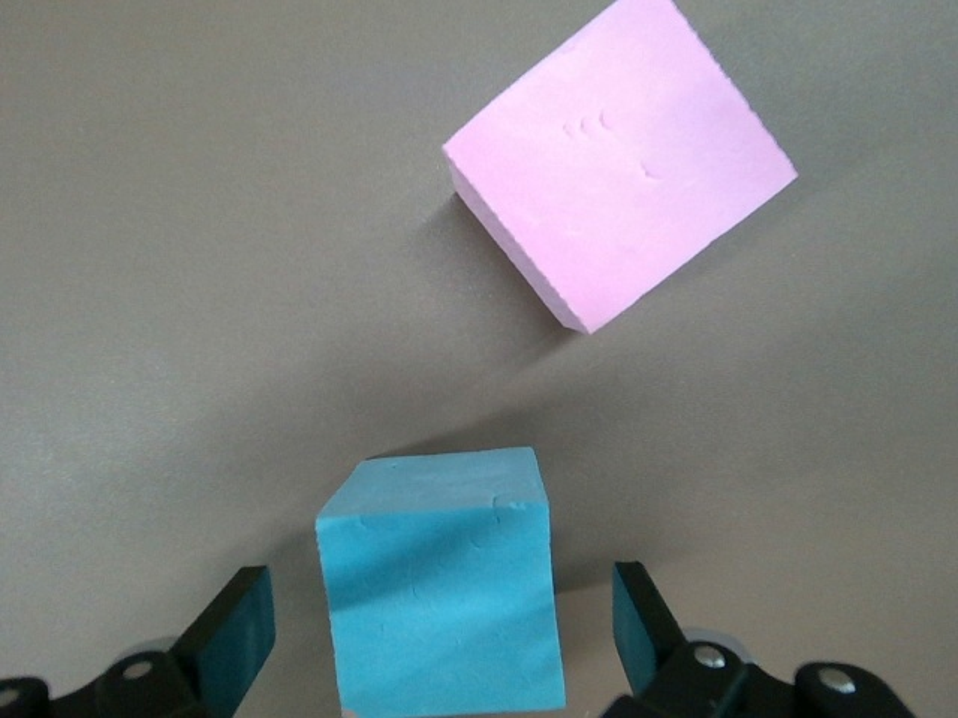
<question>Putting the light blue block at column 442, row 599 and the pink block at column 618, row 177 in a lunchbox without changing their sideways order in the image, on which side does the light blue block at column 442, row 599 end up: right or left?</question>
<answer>left</answer>
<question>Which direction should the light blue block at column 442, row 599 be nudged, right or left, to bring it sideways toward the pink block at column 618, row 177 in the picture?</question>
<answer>right</answer>
